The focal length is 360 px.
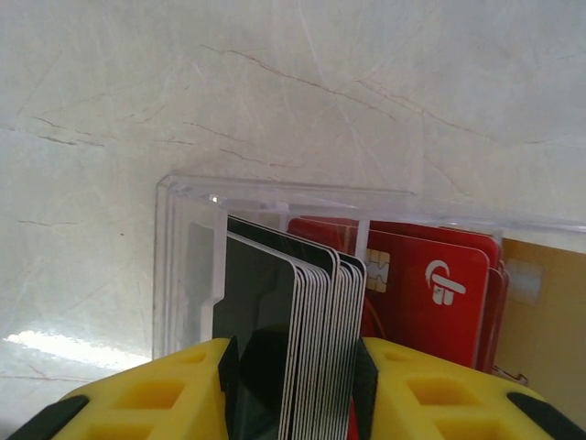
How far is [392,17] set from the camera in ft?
0.426

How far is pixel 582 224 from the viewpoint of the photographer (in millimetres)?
169

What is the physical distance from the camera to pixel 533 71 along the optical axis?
148 mm

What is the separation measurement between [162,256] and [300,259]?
5.9 centimetres

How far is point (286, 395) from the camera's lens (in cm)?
8.1

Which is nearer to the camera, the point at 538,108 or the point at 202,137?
the point at 202,137

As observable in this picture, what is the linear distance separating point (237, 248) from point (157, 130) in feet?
0.167

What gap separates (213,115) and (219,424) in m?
0.091

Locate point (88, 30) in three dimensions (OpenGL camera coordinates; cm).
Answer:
(-6.1, 5.8, -10.8)

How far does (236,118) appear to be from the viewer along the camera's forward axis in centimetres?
12.3

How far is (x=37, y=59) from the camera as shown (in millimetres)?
106

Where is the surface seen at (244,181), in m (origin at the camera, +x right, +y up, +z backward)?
(-0.015, 0.014, -0.127)

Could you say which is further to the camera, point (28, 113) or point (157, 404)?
point (28, 113)

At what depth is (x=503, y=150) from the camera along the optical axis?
151 millimetres

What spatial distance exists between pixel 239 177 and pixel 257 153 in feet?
0.035

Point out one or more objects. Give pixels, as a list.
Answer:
- clear box (188, 238)
- red credit cards (439, 293)

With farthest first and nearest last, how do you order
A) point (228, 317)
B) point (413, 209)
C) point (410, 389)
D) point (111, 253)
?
point (413, 209)
point (111, 253)
point (228, 317)
point (410, 389)

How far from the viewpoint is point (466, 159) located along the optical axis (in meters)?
0.147
